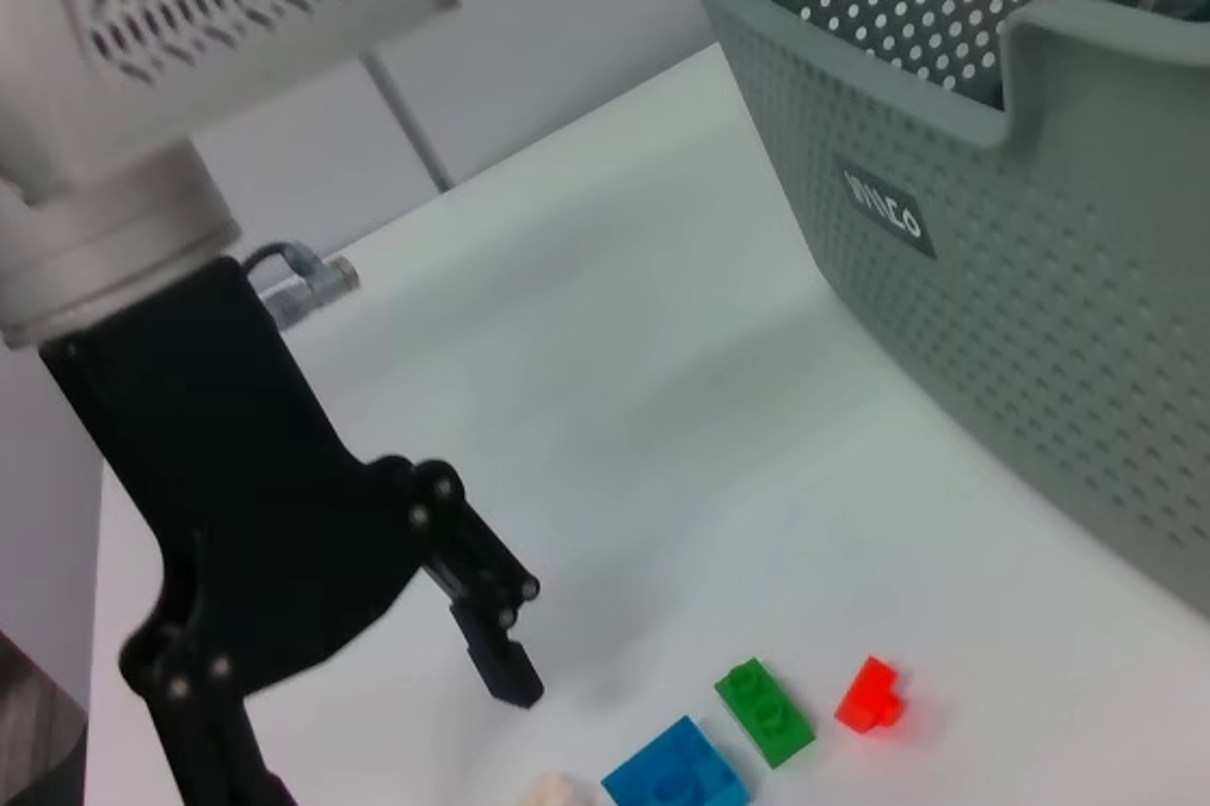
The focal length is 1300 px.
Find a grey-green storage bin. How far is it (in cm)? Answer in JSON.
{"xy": [1109, 262], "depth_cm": 28.0}
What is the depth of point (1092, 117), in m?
0.249
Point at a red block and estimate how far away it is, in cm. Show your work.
Location: (874, 705)
Edge pixels: (857, 731), (894, 671)
Size in the image = √((894 − 857)² + (731 − 671)²) = 70 px
Physical size ≈ 2.0 cm
Distance from the camera = focal length × physical size ÷ size in the image = 1300 × 2.0 ÷ 70 = 37.1 cm
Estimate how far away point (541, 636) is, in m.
0.457
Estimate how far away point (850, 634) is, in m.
0.403
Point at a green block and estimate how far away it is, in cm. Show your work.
Location: (748, 692)
Edge pixels: (744, 725), (786, 696)
Size in the image = √((786 − 744)² + (725 − 696)²) = 51 px
Physical size ≈ 1.5 cm
Distance from the camera = focal length × physical size ÷ size in the image = 1300 × 1.5 ÷ 51 = 38.2 cm
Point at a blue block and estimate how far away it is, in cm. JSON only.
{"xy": [677, 791], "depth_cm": 37.0}
